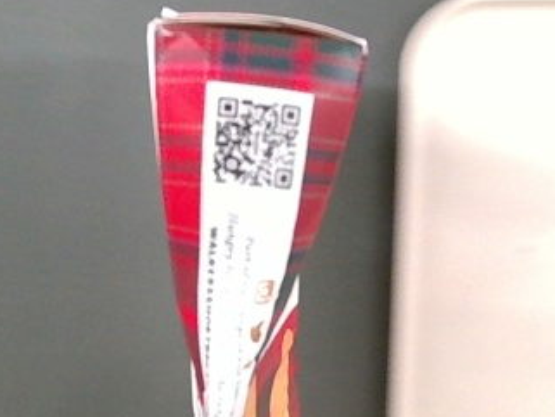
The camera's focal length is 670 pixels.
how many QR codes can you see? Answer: There is one QR code in view.
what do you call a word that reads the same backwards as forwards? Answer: A palindrome
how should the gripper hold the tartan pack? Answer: Grip it lightly by its sides so the packaging and whatever is inside don't get crushed.
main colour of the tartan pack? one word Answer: Red
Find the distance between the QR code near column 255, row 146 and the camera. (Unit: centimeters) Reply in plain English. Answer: Somewhere near 11.9cm.
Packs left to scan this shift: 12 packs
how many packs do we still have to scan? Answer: There are 12 packs left to scan this shift.
